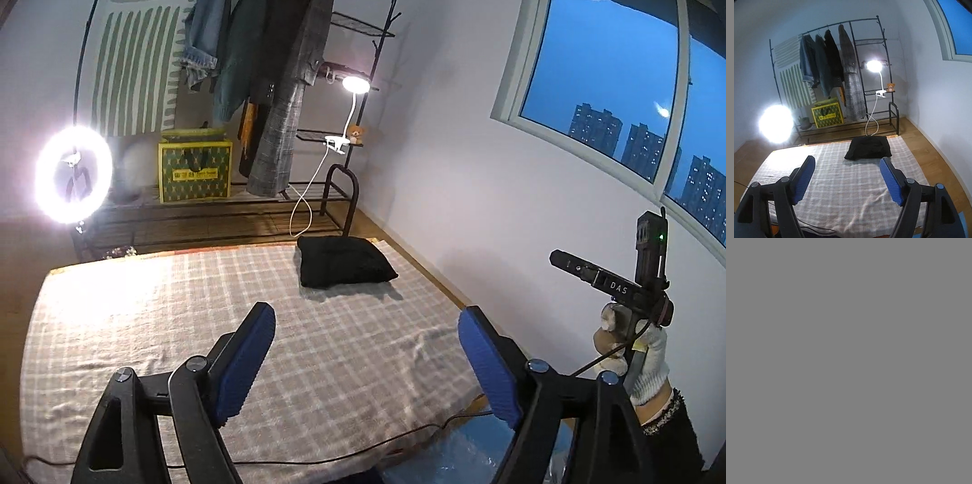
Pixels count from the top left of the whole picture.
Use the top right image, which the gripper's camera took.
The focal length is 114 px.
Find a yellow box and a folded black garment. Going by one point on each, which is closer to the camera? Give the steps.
Yellow box: at (828, 114), depth ≈ 125.1 cm
Folded black garment: at (868, 147), depth ≈ 62.4 cm
Compare the depths: 62.4 < 125.1
Closer to the camera: folded black garment
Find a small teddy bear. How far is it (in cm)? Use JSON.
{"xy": [891, 87], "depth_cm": 111.9}
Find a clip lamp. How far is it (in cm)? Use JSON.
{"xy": [874, 66], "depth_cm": 89.5}
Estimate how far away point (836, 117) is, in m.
1.280
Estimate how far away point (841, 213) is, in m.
0.333
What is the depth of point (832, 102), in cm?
124.3
